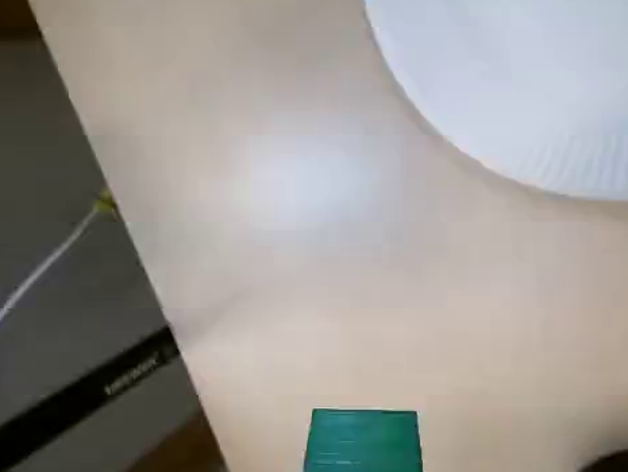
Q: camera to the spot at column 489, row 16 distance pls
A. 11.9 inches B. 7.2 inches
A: B
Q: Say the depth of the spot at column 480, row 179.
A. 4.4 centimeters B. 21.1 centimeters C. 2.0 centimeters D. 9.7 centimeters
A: B
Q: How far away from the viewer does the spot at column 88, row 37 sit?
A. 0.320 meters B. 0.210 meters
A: A
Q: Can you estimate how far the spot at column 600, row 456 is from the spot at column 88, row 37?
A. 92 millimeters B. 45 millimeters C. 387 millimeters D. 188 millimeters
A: C
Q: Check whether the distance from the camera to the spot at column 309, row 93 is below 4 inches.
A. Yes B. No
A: B
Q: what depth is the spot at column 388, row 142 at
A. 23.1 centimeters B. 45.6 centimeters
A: A
